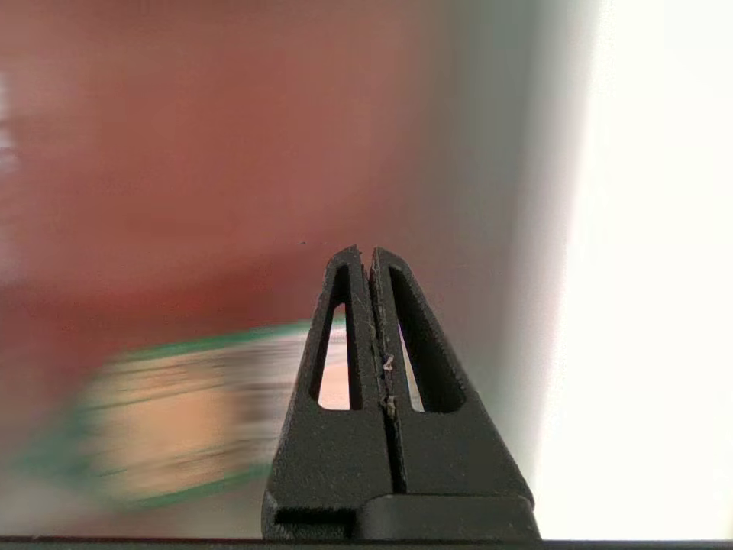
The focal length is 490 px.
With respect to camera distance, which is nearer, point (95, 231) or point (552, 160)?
point (95, 231)

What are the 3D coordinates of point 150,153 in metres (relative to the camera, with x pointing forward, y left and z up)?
(0.312, 0.140, 0.078)

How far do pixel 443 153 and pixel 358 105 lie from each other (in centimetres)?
6.9

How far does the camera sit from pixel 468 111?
1.222 feet

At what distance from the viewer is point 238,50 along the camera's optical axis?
0.318 metres

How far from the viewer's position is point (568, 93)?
1.258ft

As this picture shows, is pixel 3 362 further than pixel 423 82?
No

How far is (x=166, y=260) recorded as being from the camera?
0.316 meters

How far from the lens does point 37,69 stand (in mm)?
278

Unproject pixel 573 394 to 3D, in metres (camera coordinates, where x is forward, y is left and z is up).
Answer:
(0.474, -0.189, -0.110)

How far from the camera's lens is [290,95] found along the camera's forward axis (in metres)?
0.340

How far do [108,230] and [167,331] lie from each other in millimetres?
77

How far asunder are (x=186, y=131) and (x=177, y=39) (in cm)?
5.5

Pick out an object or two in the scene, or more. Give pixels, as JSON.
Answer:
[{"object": "blurred sticker", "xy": [169, 428]}]

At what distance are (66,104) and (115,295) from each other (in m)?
0.121

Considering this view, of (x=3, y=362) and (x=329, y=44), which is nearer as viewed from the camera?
(x=3, y=362)

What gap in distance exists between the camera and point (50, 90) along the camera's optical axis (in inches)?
11.22

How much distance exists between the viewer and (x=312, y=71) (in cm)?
34.0
